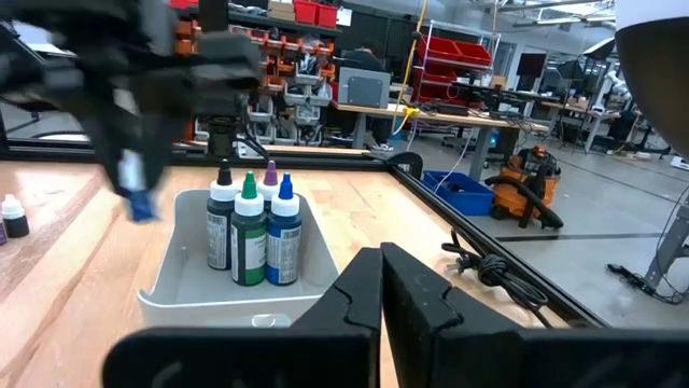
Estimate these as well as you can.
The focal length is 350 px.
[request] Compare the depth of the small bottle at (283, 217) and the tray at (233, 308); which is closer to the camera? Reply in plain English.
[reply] The tray sits closer.
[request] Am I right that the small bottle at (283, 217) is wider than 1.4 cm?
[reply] Yes.
